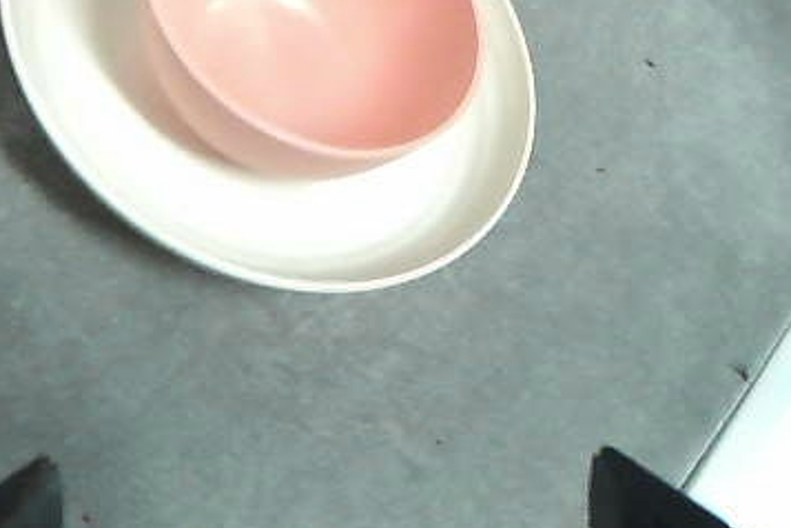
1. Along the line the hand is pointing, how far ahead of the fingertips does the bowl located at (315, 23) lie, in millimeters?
331
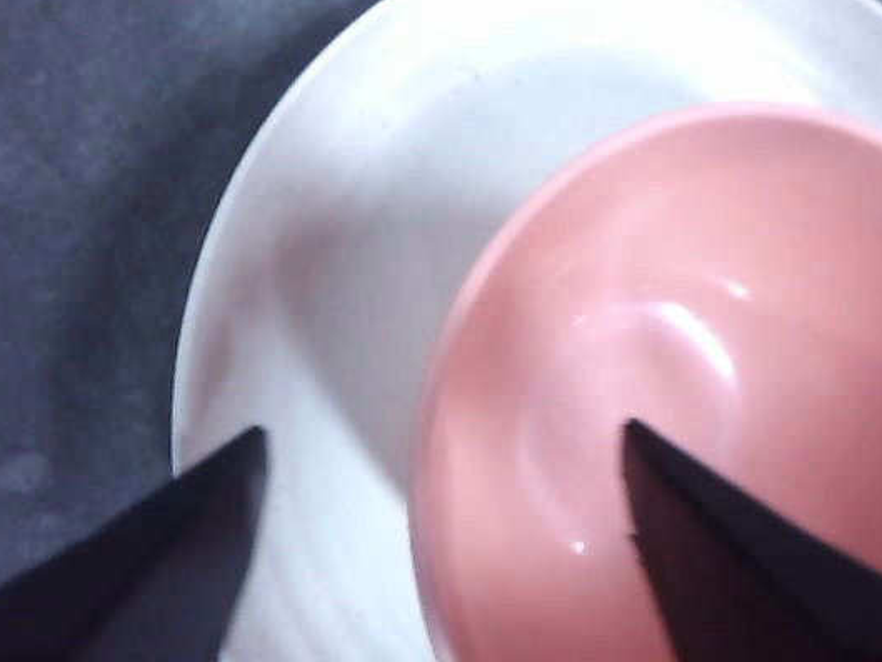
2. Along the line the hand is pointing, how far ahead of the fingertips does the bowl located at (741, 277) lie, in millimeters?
49
